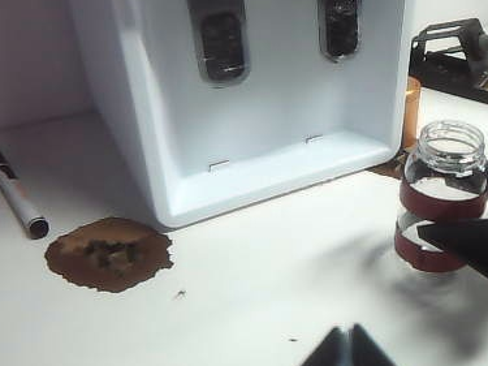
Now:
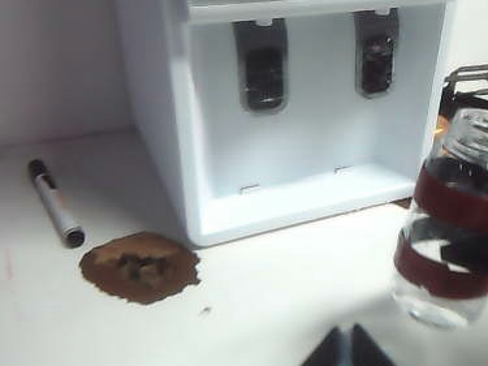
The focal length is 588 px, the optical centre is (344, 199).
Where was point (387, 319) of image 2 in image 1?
[368, 288]
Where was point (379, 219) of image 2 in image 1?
[355, 187]
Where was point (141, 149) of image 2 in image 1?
[102, 131]
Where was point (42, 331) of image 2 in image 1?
[10, 327]
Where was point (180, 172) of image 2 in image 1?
[142, 152]
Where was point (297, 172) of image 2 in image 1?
[267, 144]
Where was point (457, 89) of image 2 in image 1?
[427, 48]
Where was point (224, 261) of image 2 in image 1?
[196, 241]
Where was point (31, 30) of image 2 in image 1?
out of view
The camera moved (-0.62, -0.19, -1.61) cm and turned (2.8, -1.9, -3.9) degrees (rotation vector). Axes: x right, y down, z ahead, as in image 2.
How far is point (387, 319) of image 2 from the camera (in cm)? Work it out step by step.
Match in image 1: (368, 288)
Lens distortion: small
Corrected for the turn = (368, 288) rotated by (-2.8, 1.9, 3.9) degrees = (381, 320)
Shift in x = 381 - 387 = -6 px, too small to triangulate
Depth: about 48.5 cm
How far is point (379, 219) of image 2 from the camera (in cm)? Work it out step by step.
Match in image 1: (355, 187)
Lens distortion: small
Corrected for the turn = (355, 187) rotated by (-2.8, 1.9, 3.9) degrees = (374, 217)
Shift in x = 374 - 379 = -5 px, too small to triangulate
Depth: about 59.6 cm
